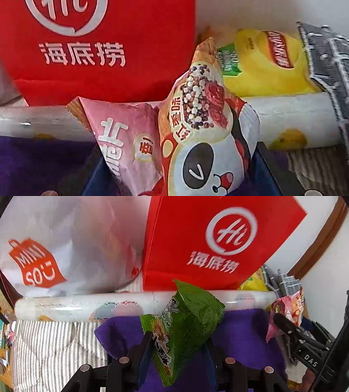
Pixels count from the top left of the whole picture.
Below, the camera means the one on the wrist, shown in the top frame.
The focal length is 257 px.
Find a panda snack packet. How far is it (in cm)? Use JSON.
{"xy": [206, 157], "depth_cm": 8.5}
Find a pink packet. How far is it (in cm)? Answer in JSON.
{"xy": [123, 136], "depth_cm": 10.1}
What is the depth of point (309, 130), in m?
0.230
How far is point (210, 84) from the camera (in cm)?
9.2
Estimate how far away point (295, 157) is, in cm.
24.6
